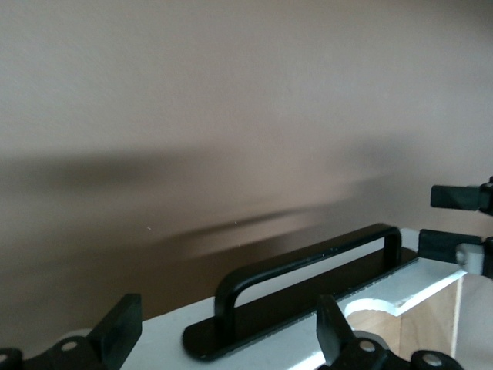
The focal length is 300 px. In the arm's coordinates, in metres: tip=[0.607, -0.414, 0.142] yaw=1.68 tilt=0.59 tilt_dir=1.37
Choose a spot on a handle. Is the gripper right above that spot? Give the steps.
Handle: pixel (257, 273)
Where the gripper would land: (158, 225)
Error right in the image ≈ 0.033 m
Error up in the image ≈ -0.005 m
Image right, in the arm's axes = (cos(yaw), sin(yaw)) = (cos(1.68), sin(1.68)) = (-0.109, 0.994)
Image up, in the arm's axes = (-sin(yaw), cos(yaw)) = (-0.994, -0.109)
Move = error right · image right + error up · image up = 0.033 · (-0.109, 0.994) + (-0.005) · (-0.994, -0.109) = (0.001, 0.033) m
New position = tip + move = (0.607, -0.414) + (0.001, 0.033) = (0.608, -0.381) m
Length of the move = √(0.001² + 0.033²) = 0.033 m
Lined up (within 0.02 m)? 0.033 ≥ 0.02, so no
